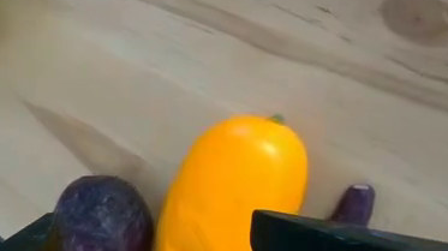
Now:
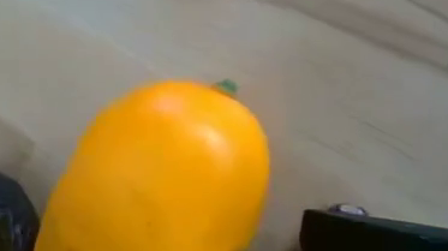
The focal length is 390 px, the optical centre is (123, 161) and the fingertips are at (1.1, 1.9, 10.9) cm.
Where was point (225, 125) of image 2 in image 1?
[277, 143]
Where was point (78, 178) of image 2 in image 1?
[185, 182]
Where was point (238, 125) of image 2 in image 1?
[286, 142]
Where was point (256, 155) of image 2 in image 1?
[298, 160]
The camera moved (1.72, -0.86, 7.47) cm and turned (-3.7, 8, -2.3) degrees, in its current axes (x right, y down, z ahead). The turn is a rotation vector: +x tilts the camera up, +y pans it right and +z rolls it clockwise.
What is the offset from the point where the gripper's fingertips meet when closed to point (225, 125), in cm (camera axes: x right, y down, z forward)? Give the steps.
In image 1: (277, 143)
Lens distortion: small
Without the rotation = (277, 143) rotated by (3.7, -8, 2.3) degrees = (219, 124)
Shift in x = 219 − 225 = -6 px, too small to triangulate
Estimated depth ≈ 9.2 cm
Right of the camera = (x − centre x) × depth ÷ focal length = (225 − 123) × 9.2 ÷ 390 = 2.4 cm
Down from the camera = (y − centre y) × depth ÷ focal length = (125 − 161) × 9.2 ÷ 390 = -0.8 cm
From the fingertips = (right, down, depth) − fingertips = (2.4, -0.8, 9.2) − (1.1, 1.9, 10.9) = (1.3, -2.7, -1.7) cm
Between the fingers? no
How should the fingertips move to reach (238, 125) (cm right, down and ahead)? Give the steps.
In image 1: (286, 142)
Lens distortion: small, but the shift is too small to rely on once the turn is undone
Estimated depth ≈ 9.4 cm
Right of the camera = (x − centre x) × depth ÷ focal length = (238 − 123) × 9.4 ÷ 390 = 2.8 cm
Down from the camera = (y − centre y) × depth ÷ focal length = (125 − 161) × 9.4 ÷ 390 = -0.9 cm
From the fingertips = (right, down, depth) − fingertips = (2.8, -0.9, 9.4) − (1.1, 1.9, 10.9) = (1.7, -2.8, -1.5) cm
Between the fingers? no
